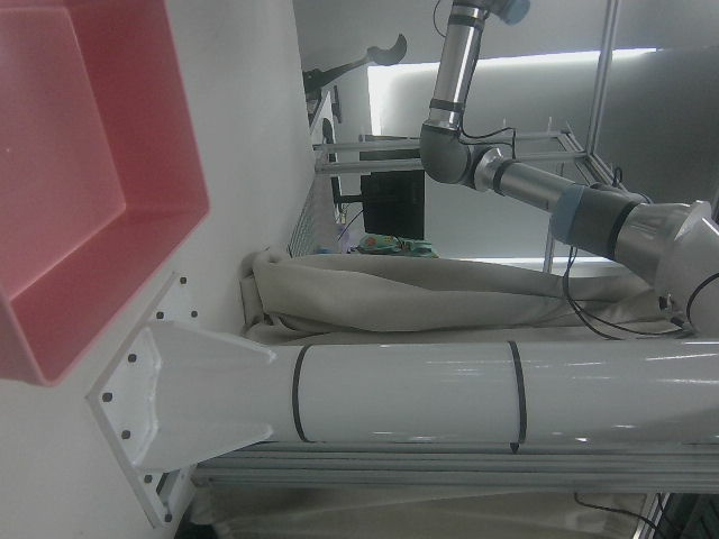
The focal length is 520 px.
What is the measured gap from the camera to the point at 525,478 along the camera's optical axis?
28.39 inches

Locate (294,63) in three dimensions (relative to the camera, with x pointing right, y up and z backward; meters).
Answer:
(-0.201, 0.609, -1.548)

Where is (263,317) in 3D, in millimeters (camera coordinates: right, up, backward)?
(-198, -100, -1036)

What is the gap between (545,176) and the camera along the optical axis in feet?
3.90

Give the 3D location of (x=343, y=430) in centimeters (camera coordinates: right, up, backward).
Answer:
(-2.3, -19.7, -62.2)

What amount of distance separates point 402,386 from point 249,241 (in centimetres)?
57.9

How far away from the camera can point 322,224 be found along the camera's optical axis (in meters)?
1.92

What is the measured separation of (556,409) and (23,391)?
53.3 cm

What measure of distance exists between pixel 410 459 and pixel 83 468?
1.359ft

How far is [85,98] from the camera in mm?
543

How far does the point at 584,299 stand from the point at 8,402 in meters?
0.97

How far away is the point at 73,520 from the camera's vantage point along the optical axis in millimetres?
504

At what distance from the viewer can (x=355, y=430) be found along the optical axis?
620 mm

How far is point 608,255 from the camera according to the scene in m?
0.95

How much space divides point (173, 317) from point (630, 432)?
582 mm

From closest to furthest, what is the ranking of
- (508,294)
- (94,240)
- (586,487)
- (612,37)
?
(94,240), (586,487), (508,294), (612,37)

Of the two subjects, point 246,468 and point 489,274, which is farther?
point 489,274

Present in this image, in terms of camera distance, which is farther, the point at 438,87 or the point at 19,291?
the point at 438,87

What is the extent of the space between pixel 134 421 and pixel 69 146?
310 mm

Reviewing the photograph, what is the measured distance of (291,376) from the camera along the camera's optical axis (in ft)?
2.05

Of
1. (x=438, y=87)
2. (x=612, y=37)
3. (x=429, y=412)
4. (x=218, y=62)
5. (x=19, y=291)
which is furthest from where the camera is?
(x=612, y=37)

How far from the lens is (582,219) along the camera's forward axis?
3.139ft
